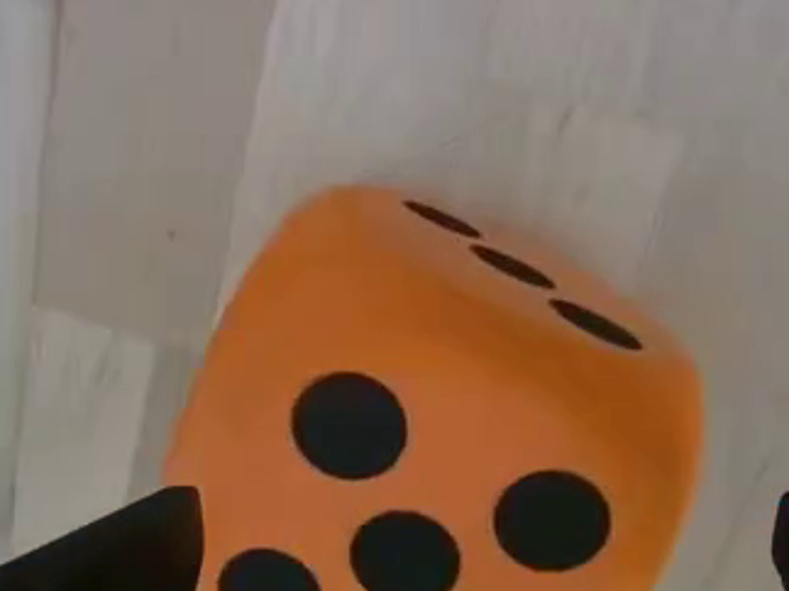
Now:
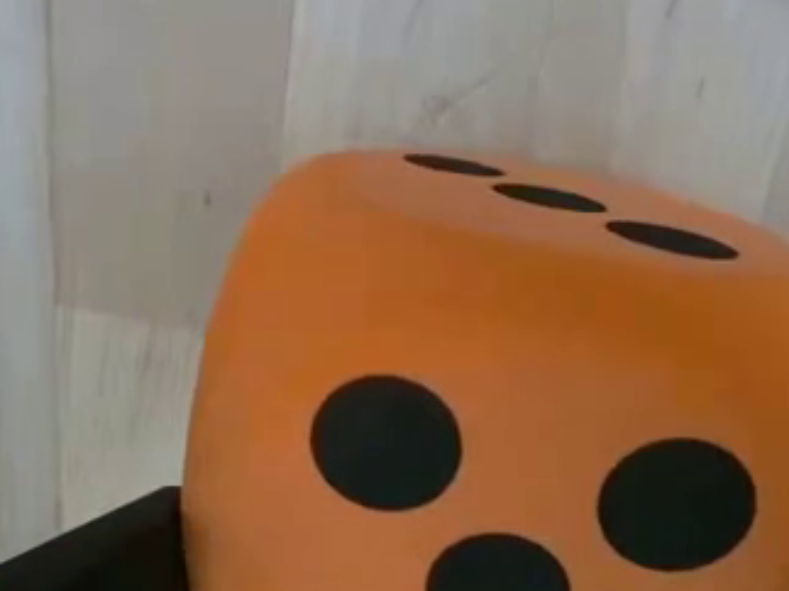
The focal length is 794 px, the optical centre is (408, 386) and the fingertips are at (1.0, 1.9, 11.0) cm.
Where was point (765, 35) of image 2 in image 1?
[639, 152]
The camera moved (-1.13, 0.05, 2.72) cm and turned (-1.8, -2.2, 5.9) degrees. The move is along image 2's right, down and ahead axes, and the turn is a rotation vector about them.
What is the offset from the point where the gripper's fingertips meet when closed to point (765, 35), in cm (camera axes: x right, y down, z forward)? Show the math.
Match in image 1: (639, 152)
Lens distortion: small
With the camera's turn undone = (639, 152) rotated by (1.8, 2.2, -5.9) degrees = (648, 97)
Disparity in x = 648 - 765 = -117 px
Pixels from centre = 648 - 408 = 240 px
Depth = (focal length * move right - pixels from centre * move ahead) / disparity = (794 * (-1.13) - 240 * 2.72) / (-117) = (-897.22 - 652.8) / (-117) = -1550.02 / (-117) = 13.2 cm
Right of the camera = (x - centre x) * depth / focal length = (765 - 408) * 13.2 / 794 = 5.9 cm
Down from the camera = (y - centre y) * depth / focal length = (35 - 386) * 13.2 / 794 = -5.8 cm
From the fingertips = (right, down, depth) - fingertips = (5.9, -5.8, 13.2) - (1.0, 1.9, 11.0) = (4.9, -7.7, 2.2) cm
Between the fingers? no
